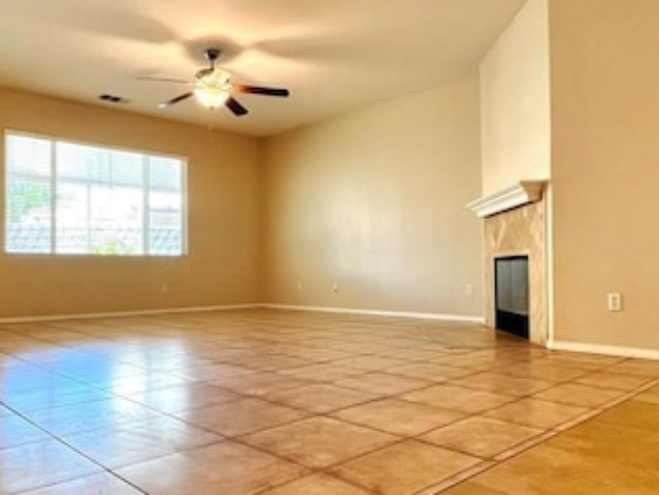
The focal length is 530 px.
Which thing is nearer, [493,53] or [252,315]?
[493,53]

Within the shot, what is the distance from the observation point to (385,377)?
10.3 ft

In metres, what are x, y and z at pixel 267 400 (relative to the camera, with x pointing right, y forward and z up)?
(-0.32, 2.59, -0.76)

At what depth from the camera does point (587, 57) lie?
4.03m

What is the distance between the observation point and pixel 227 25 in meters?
4.83

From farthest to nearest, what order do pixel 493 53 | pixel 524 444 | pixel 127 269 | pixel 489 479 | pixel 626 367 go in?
pixel 127 269
pixel 493 53
pixel 626 367
pixel 524 444
pixel 489 479

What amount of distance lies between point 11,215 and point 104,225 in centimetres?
120

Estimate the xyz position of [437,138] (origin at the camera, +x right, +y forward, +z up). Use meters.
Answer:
(1.34, 6.77, 1.37)

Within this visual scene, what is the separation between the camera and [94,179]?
23.7 ft

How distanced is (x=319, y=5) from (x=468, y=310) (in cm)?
379

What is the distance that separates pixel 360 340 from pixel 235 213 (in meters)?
4.57

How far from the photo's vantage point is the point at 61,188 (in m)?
6.91

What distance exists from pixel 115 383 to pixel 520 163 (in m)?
3.79

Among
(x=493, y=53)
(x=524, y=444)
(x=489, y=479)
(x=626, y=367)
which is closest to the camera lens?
(x=489, y=479)

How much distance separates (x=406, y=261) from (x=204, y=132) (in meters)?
3.85

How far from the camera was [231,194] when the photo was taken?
8.72 meters

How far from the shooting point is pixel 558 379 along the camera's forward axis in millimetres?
3053

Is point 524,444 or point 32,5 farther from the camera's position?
point 32,5

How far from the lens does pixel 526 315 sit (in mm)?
4793

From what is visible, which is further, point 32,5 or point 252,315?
point 252,315

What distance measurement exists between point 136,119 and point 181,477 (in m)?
6.88

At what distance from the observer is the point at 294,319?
695 cm

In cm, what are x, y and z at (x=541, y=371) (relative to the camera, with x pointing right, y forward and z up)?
(129, 331, -77)
